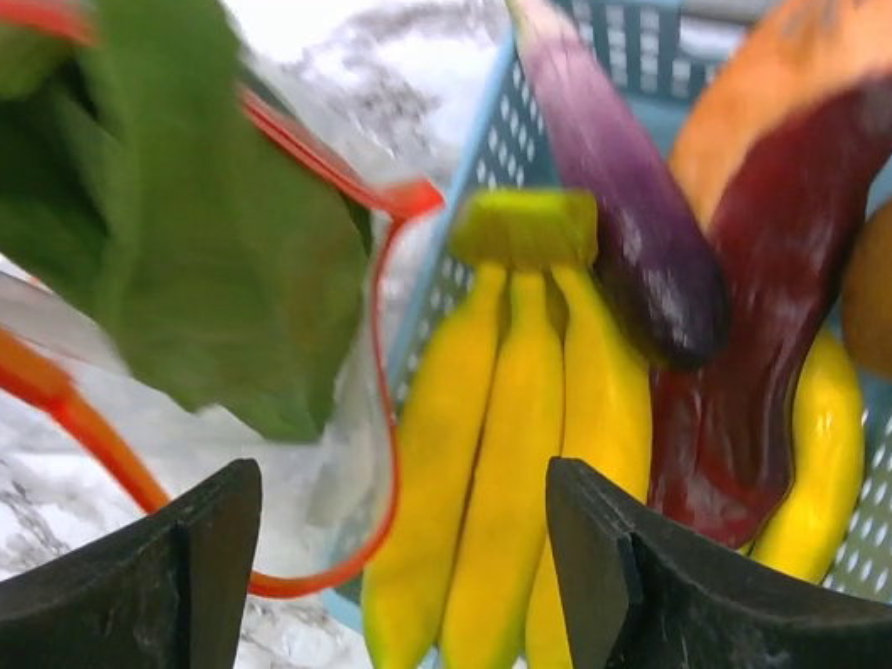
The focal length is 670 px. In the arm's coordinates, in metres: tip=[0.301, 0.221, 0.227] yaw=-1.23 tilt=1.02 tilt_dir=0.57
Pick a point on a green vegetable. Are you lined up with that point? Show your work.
Green vegetable: at (237, 217)
Going straight down, the gripper lands at: (512, 463)
Gap right in the picture ≈ -0.025 m
Gap up in the picture ≈ 0.052 m
Picture right, in the arm's axes = (cos(yaw), sin(yaw)) = (cos(-1.23), sin(-1.23)) = (0.334, -0.942)
Picture up, in the arm's axes = (-sin(yaw), cos(yaw)) = (0.942, 0.334)
Move = gap right × picture right + gap up × picture up = -0.025 × (0.334, -0.942) + 0.052 × (0.942, 0.334) = (0.041, 0.041) m
Target = tip + move = (0.301, 0.221) + (0.041, 0.041) = (0.342, 0.262) m
Distance to move = √(0.041² + 0.041²) = 0.058 m
Lined up (within 0.02 m)? 0.058 ≥ 0.02, so no
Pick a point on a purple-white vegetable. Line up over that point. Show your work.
Purple-white vegetable: at (658, 267)
Going straight down, the gripper lands at: (512, 463)
Gap right in the picture ≈ 0.055 m
Gap up in the picture ≈ 0.071 m
Picture right, in the arm's axes = (cos(yaw), sin(yaw)) = (cos(-1.23), sin(-1.23)) = (0.334, -0.942)
Picture up, in the arm's axes = (-sin(yaw), cos(yaw)) = (0.942, 0.334)
Move = gap right × picture right + gap up × picture up = 0.055 × (0.334, -0.942) + 0.071 × (0.942, 0.334) = (0.085, -0.028) m
Target = tip + move = (0.301, 0.221) + (0.085, -0.028) = (0.386, 0.193) m
Distance to move = √(0.085² + (-0.028)²) = 0.089 m
Lined up before moving (within 0.02 m)? 0.089 ≥ 0.02, so no
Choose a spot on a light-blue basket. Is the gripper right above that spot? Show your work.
Light-blue basket: at (630, 21)
Going straight down, the gripper lands at: (512, 463)
Gap right in the picture ≈ 0.048 m
Gap up in the picture ≈ 0.184 m
Picture right, in the arm's axes = (cos(yaw), sin(yaw)) = (cos(-1.23), sin(-1.23)) = (0.334, -0.942)
Picture up, in the arm's axes = (-sin(yaw), cos(yaw)) = (0.942, 0.334)
Move = gap right × picture right + gap up × picture up = 0.048 × (0.334, -0.942) + 0.184 × (0.942, 0.334) = (0.189, 0.016) m
Target = tip + move = (0.301, 0.221) + (0.189, 0.016) = (0.490, 0.237) m
Distance to move = √(0.189² + 0.016²) = 0.190 m
Lined up (within 0.02 m)? 0.190 ≥ 0.02, so no
